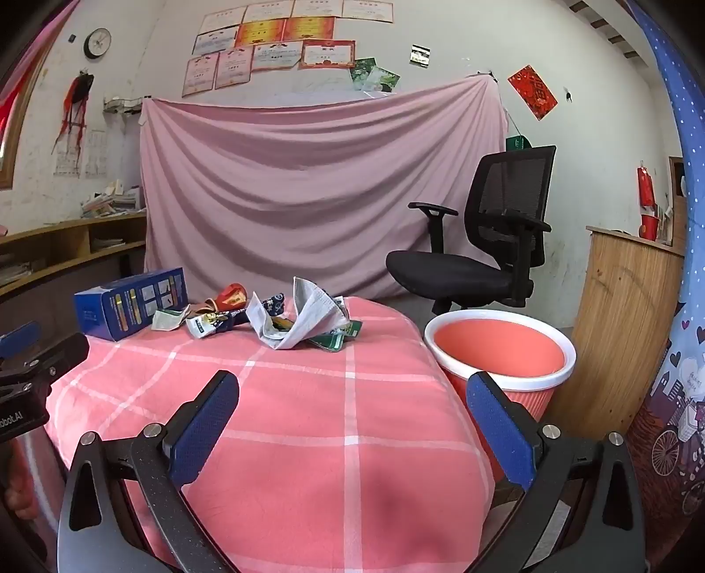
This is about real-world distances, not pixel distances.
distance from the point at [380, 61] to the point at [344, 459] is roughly 1.52 m
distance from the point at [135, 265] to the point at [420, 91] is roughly 1.76 m
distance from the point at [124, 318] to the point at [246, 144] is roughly 1.02 m
